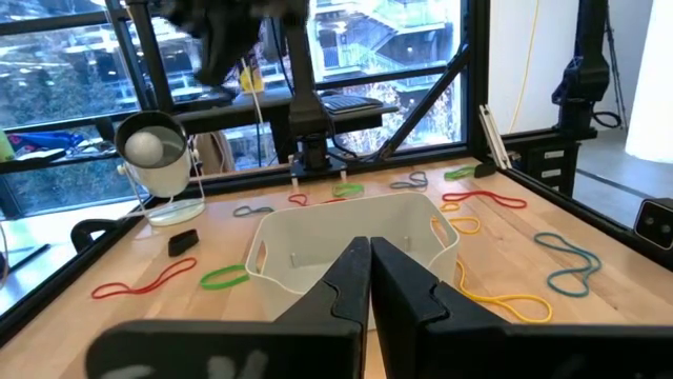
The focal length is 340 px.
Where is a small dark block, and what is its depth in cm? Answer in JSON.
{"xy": [183, 240], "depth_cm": 52.1}
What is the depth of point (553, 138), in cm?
72.6
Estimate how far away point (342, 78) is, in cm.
268.4
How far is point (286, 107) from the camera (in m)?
1.034
